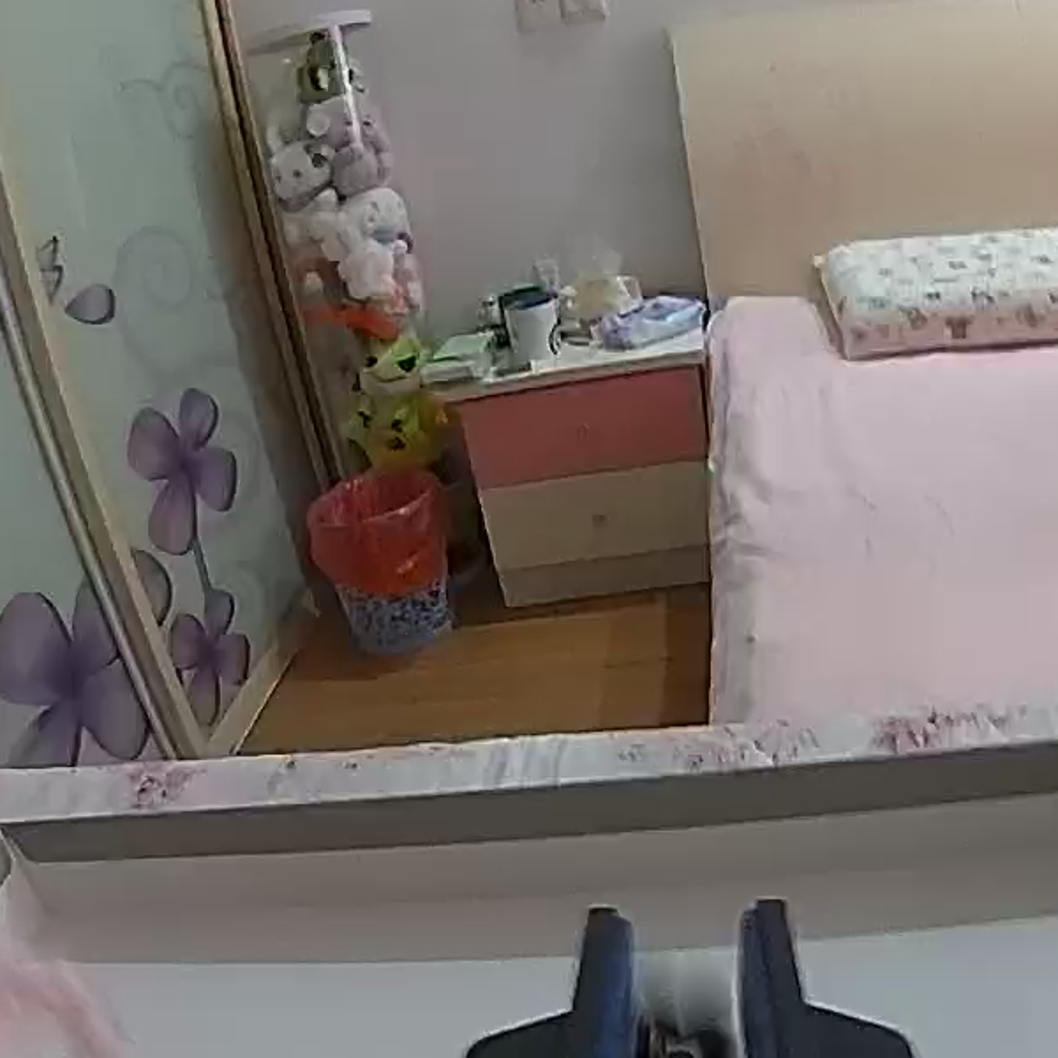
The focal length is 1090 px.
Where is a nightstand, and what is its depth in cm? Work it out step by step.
Position in the image: (584, 447)
Endpoints: (567, 348), (596, 595)
Size in the image = sqrt((596 - 567)**2 + (595 - 348)**2) = 249 px
Real size ~ 46.1 cm
Depth = focal length * real size / size in the image = 1090 * 46.1 / 249 = 201.8 cm
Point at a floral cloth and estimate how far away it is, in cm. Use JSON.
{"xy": [1005, 288], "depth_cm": 159.7}
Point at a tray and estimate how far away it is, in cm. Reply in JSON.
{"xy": [134, 1004], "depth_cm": 25.5}
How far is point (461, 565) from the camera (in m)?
2.118
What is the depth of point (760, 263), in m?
1.978
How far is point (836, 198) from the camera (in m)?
1.910
